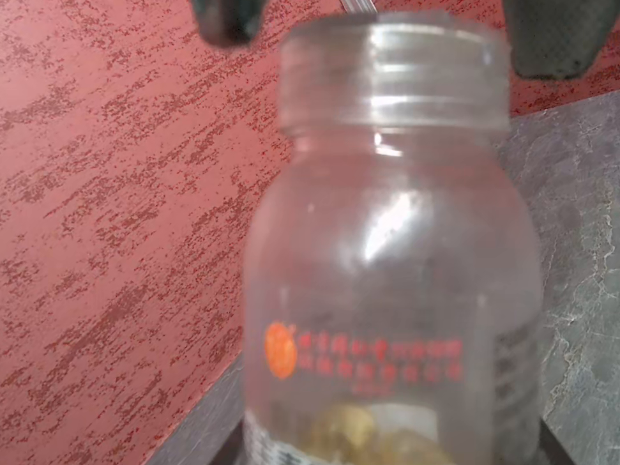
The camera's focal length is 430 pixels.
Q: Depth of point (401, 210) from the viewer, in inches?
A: ~2.3 in.
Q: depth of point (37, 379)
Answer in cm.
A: ~47.7 cm.
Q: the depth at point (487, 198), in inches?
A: ~2.4 in.
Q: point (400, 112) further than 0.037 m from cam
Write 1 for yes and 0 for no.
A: 1
